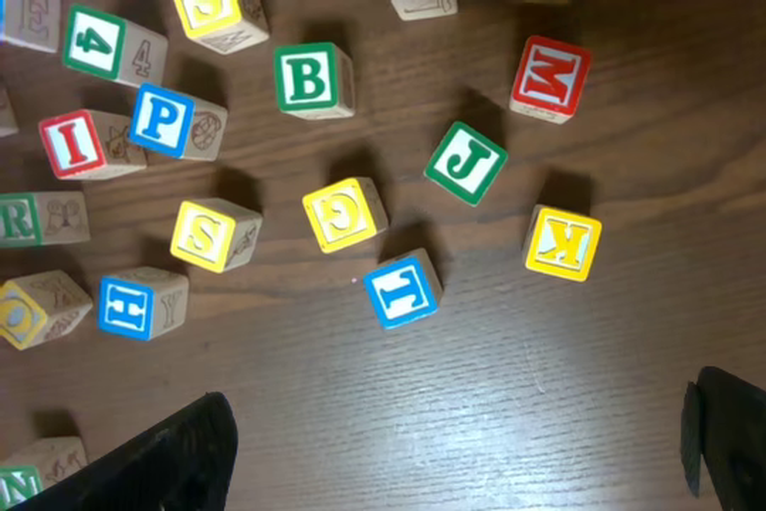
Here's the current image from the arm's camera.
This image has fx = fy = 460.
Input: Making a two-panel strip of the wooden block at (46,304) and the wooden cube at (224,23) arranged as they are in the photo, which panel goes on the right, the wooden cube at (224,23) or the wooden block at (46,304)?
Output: the wooden cube
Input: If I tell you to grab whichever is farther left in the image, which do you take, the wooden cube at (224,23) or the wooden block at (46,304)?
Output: the wooden block
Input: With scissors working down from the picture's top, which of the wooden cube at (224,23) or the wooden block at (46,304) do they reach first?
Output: the wooden cube
